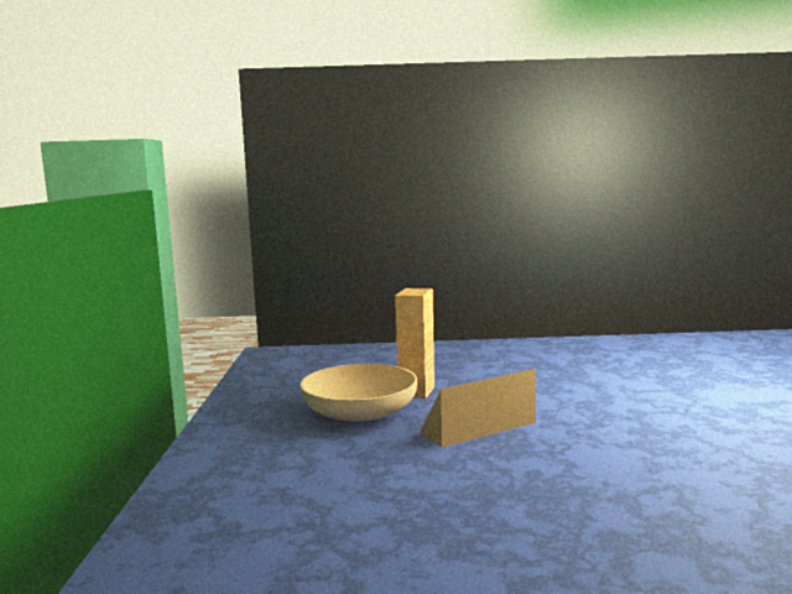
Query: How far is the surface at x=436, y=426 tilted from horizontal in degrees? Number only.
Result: 90
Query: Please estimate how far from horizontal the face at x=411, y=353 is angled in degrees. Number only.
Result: 90
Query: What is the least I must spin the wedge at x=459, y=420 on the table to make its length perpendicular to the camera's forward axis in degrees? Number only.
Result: 29
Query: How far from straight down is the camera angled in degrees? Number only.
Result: 79
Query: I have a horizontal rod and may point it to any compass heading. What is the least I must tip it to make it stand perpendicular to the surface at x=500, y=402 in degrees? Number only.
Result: 0
